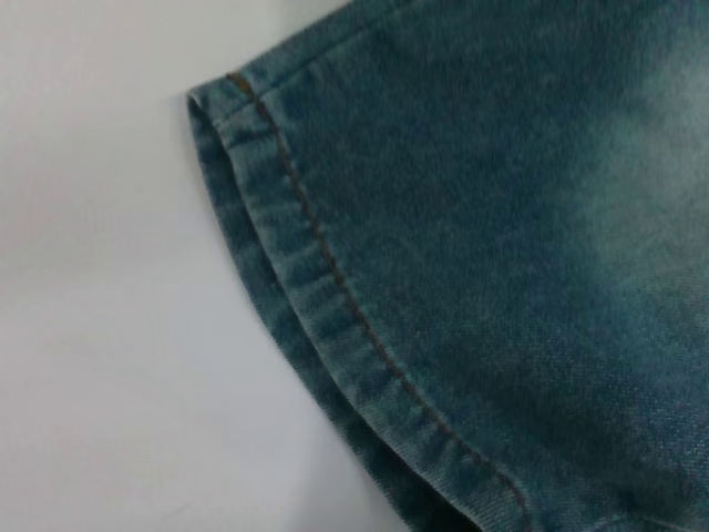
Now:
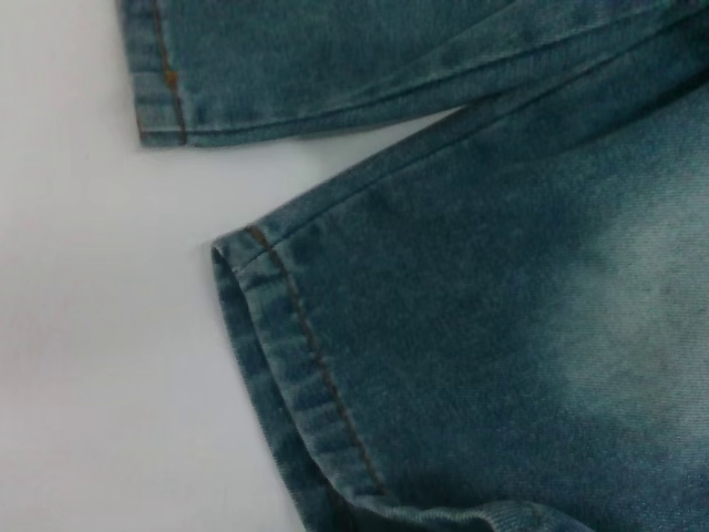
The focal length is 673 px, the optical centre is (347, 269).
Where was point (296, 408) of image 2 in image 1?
[290, 283]
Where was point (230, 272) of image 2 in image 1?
[211, 126]
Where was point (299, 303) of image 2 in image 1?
[292, 164]
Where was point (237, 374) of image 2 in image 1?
[222, 245]
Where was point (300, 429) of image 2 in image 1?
[296, 309]
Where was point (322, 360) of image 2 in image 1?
[319, 230]
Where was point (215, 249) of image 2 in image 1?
[192, 100]
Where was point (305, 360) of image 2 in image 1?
[299, 230]
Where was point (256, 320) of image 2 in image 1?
[242, 184]
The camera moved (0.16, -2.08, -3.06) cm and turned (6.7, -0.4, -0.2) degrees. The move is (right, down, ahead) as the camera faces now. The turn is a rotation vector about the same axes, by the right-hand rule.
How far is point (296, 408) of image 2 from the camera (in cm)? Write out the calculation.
Same point in image 1: (290, 283)
Lens distortion: small
Without the rotation = (290, 283) rotated by (-6.7, 0.4, 0.2) degrees = (294, 362)
Disparity in y = 362 - 408 = -46 px
Pixels from centre = 362 - 269 = 93 px
Depth = (focal length × move down - pixels from centre × move ahead) / disparity = (673 × (-2.08) - 93 × (-3.06)) / (-46) = (-1399.84 - (-284.58)) / (-46) = -1115.26 / (-46) = 24.2 cm
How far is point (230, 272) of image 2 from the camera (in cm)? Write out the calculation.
Same point in image 1: (211, 126)
Lens distortion: small
Without the rotation = (211, 126) rotated by (-6.7, 0.4, 0.2) degrees = (219, 206)
Disparity in y = 206 - 272 = -66 px
Pixels from centre = 206 - 269 = -63 px
Depth = (focal length × move down - pixels from centre × move ahead) / disparity = (673 × (-2.08) - (-63) × (-3.06)) / (-66) = (-1399.84 - 192.78) / (-66) = -1592.62 / (-66) = 24.1 cm
